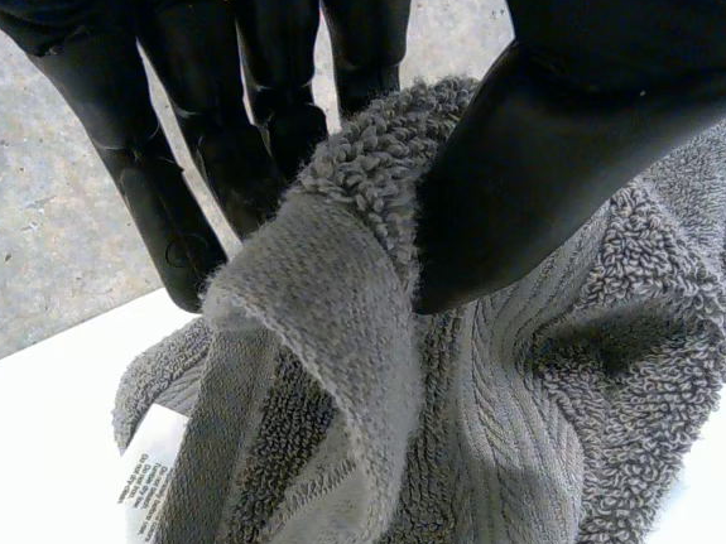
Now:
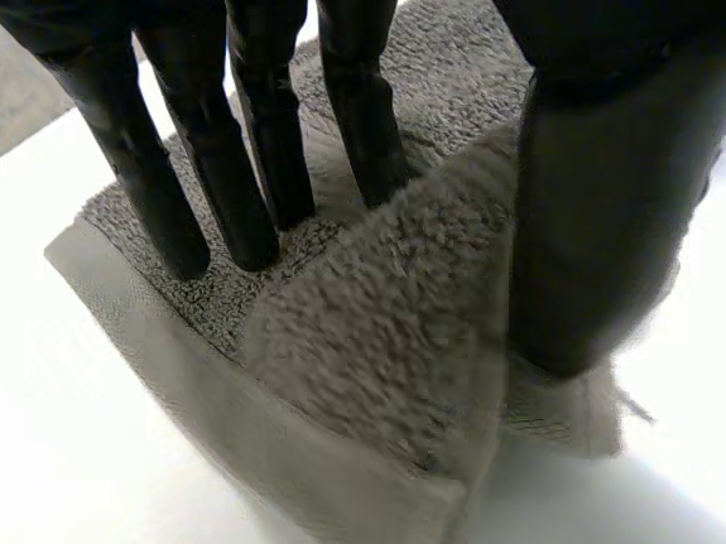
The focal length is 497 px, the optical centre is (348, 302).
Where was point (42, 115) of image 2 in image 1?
[6, 346]
